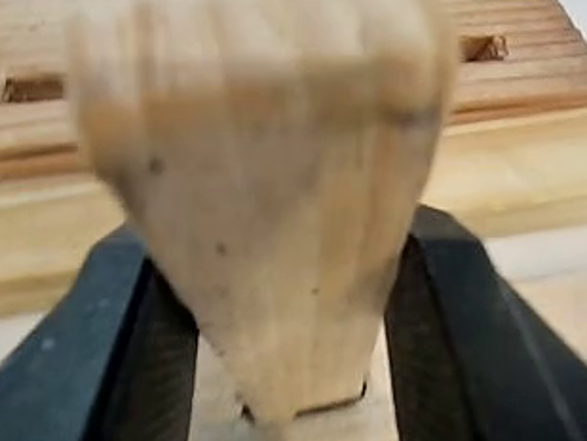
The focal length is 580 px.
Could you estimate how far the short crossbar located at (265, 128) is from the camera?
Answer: 5.5 cm
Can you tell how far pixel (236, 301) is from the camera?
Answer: 7.4 cm
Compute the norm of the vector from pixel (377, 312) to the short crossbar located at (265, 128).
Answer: 3.9 cm
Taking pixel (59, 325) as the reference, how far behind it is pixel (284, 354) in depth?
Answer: 2.5 cm
